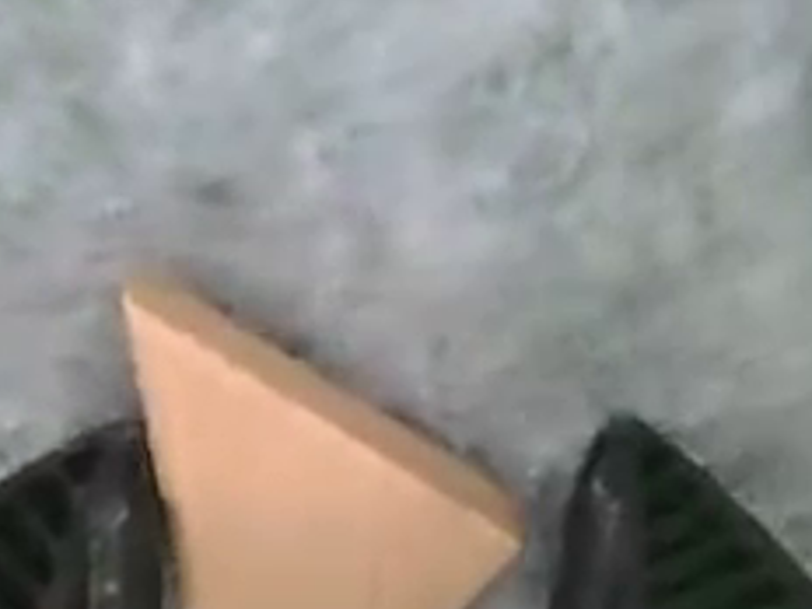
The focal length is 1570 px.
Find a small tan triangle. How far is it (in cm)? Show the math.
Location: (299, 540)
Edge pixels: (176, 562), (505, 495)
Size in the image = sqrt((505 - 176)^2 + (562 - 495)^2) = 336 px
True size ≈ 2.5 cm
Depth = focal length * true size / size in the image = 1570 * 2.5 / 336 = 11.7 cm
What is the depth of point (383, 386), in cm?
11.6
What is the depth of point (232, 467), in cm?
11.1
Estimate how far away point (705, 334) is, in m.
0.114
